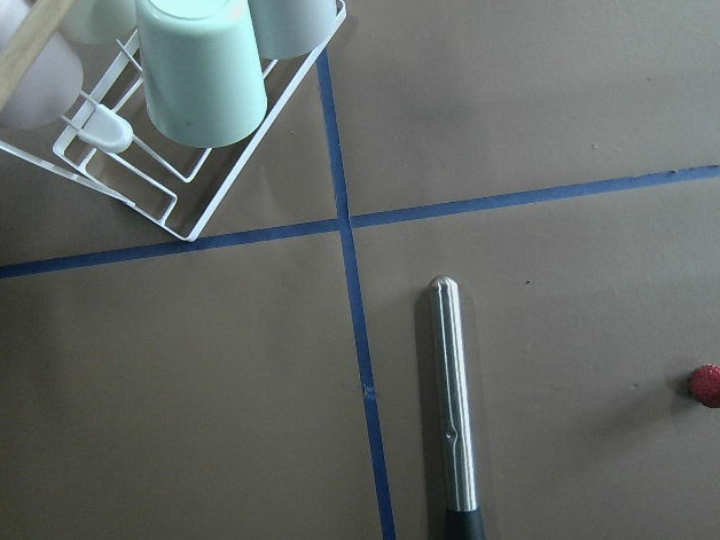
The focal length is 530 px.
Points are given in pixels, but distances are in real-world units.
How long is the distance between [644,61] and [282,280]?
33.8 cm

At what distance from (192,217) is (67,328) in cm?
13.0

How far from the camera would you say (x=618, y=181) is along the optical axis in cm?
42.1

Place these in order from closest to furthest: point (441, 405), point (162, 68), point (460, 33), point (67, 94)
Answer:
1. point (162, 68)
2. point (67, 94)
3. point (441, 405)
4. point (460, 33)

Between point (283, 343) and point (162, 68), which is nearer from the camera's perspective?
point (162, 68)

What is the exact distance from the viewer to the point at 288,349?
1.364 feet

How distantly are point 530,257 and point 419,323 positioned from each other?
0.102m

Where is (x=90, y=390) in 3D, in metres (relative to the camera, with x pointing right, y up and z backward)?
(-0.210, -0.094, -0.415)

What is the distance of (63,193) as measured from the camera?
0.424 meters

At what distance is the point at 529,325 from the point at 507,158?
132 mm

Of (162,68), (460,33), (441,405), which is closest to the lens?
(162,68)

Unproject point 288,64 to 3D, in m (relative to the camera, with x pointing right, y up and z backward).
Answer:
(-0.057, 0.164, -0.426)

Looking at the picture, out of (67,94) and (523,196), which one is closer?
(67,94)

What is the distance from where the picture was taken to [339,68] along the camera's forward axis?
1.405 feet

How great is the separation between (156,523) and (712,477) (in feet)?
1.409

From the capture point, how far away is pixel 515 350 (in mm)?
414

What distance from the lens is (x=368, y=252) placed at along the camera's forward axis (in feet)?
1.377

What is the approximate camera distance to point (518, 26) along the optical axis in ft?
1.407

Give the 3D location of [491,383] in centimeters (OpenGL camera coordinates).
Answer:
(10.2, -8.8, -41.3)

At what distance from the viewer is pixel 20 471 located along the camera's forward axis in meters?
0.411

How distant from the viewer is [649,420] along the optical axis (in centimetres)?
40.9

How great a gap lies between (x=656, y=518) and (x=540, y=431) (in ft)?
0.362
